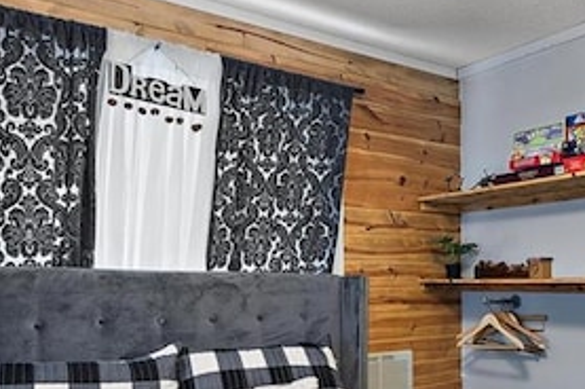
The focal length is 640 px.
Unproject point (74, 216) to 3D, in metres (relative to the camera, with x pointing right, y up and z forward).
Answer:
(-0.77, -0.10, 2.61)

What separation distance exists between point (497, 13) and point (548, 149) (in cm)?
70

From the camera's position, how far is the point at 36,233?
100 inches

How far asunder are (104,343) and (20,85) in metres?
0.96

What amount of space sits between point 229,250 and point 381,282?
873 millimetres

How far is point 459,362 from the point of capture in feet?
11.4

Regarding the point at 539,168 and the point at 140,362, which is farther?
the point at 539,168

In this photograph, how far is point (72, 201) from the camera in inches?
103

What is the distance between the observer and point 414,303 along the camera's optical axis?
3.41 meters

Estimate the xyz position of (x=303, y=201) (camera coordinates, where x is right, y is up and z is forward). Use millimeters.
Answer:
(66, -43, 3069)

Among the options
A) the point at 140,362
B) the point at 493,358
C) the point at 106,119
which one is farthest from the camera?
the point at 493,358

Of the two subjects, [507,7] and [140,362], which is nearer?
[140,362]

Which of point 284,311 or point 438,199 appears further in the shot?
point 438,199

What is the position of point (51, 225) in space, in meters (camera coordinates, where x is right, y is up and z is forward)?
(-0.84, -0.13, 2.57)

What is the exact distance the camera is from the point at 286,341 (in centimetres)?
279

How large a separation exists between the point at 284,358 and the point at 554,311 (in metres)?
1.40

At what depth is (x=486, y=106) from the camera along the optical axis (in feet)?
11.7

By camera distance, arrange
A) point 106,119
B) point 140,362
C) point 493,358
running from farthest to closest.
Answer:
point 493,358
point 106,119
point 140,362

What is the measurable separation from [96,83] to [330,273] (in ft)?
4.07

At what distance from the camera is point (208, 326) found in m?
2.66

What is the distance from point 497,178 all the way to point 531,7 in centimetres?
78

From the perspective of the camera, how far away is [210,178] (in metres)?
2.91

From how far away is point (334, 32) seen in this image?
3.32 m
